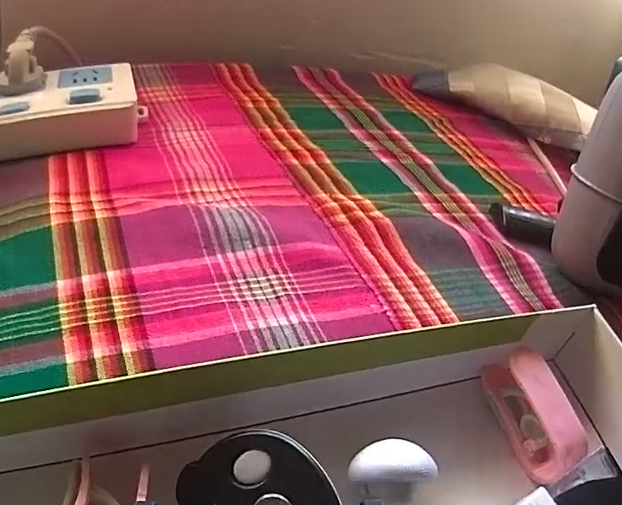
Distance from the point at (187, 114) to the point at (433, 25)? I need it in centimetres. Just the number.
Answer: 28.6
Can you tell how far the point at (357, 35) is from the camera? I need it in centimetres. Just the number.
Answer: 46.3
How far does the point at (187, 114) lie from the point of view of this shot? I need it in centimetres. Just the number.
Answer: 32.4
depth of the point at (125, 84) relative to the point at (58, 429), how much more
I need it in centimetres. Just the number.
Answer: 16.9
If I'm looking through this camera, how far away is the point at (431, 450)? I need it in centimetres. Just the number.
Answer: 16.3
How far is the point at (433, 25) from me, looking through this camera? I need it in centimetres. Just the number.
Answer: 47.6
